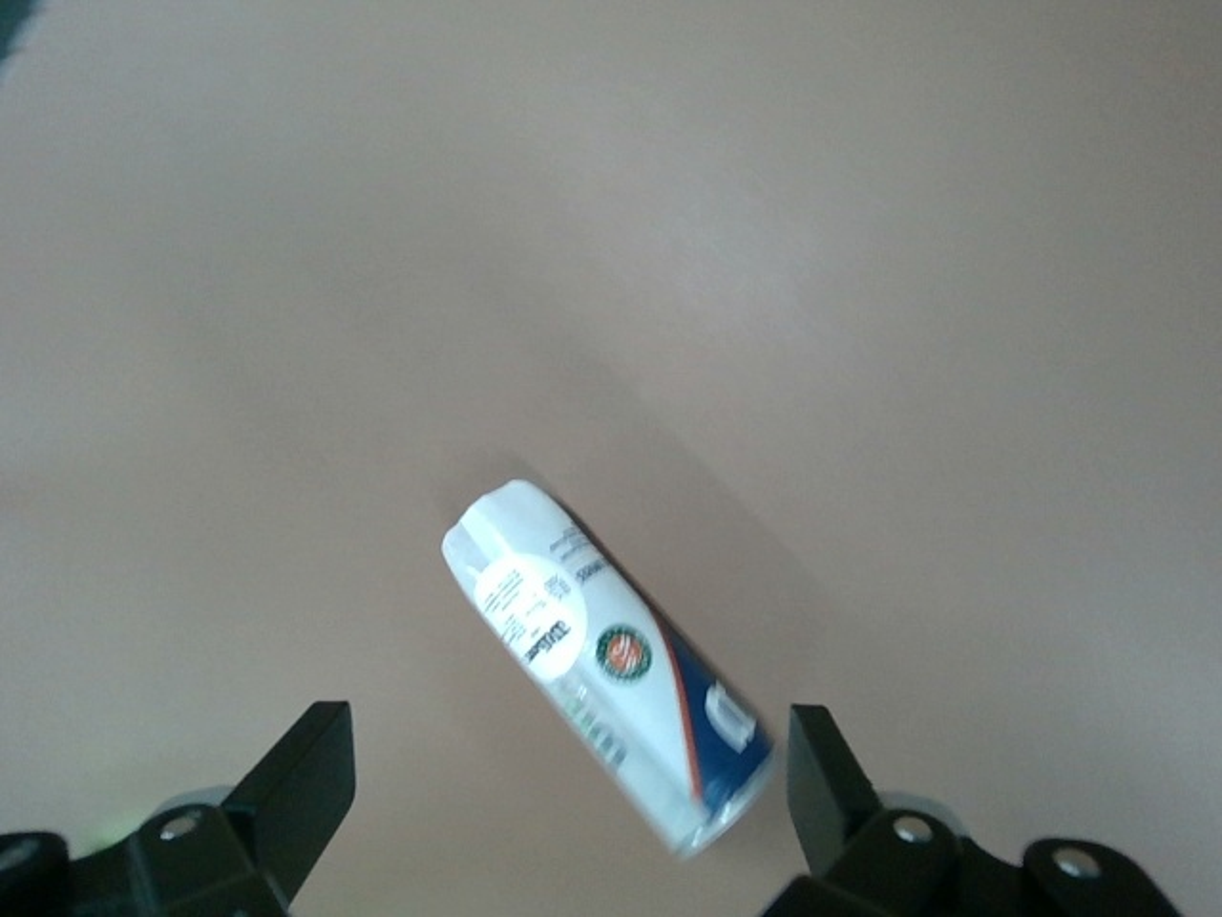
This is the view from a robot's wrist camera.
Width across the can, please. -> Approx. 0.071 m.
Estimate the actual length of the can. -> Approx. 0.210 m.
